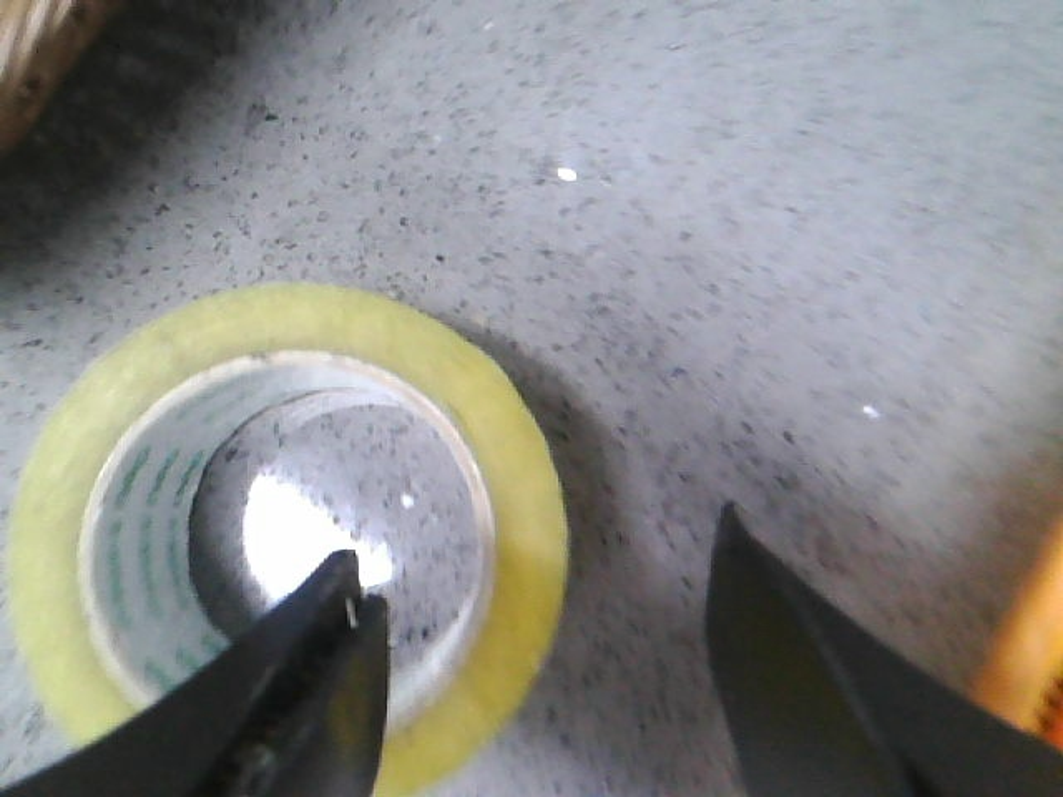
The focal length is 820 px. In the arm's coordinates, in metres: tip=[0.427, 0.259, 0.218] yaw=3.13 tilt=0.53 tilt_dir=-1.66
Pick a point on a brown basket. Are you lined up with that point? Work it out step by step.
Brown basket: at (45, 34)
Where the gripper would land: (535, 580)
Offset right in the image ≈ -0.097 m
Offset up in the image ≈ 0.110 m
Image right, in the arm's axes = (cos(yaw), sin(yaw)) = (cos(3.13), sin(3.13)) = (-1.000, 0.012)
Image up, in the arm's axes = (-sin(yaw), cos(yaw)) = (-0.012, -1.000)
Move = offset right · image right + offset up · image up = -0.097 · (-1.000, 0.012) + 0.110 · (-0.012, -1.000) = (0.096, -0.111) m
New position = tip + move = (0.427, 0.259) + (0.096, -0.111) = (0.523, 0.148) m
Distance to move = √(0.096² + (-0.111)²) = 0.147 m
Lined up (within 0.02 m)? 0.147 ≥ 0.02, so no
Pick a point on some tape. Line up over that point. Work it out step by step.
Tape: at (238, 352)
Where the gripper would land: (535, 580)
Offset right in the image ≈ -0.060 m
Offset up in the image ≈ 0.046 m
Image right, in the arm's axes = (cos(yaw), sin(yaw)) = (cos(3.13), sin(3.13)) = (-1.000, 0.012)
Image up, in the arm's axes = (-sin(yaw), cos(yaw)) = (-0.012, -1.000)
Move = offset right · image right + offset up · image up = -0.060 · (-1.000, 0.012) + 0.046 · (-0.012, -1.000) = (0.059, -0.047) m
New position = tip + move = (0.427, 0.259) + (0.059, -0.047) = (0.486, 0.212) m
Distance to move = √(0.059² + (-0.047)²) = 0.075 m
Already lined up (within 0.02 m)? 0.075 ≥ 0.02, so no
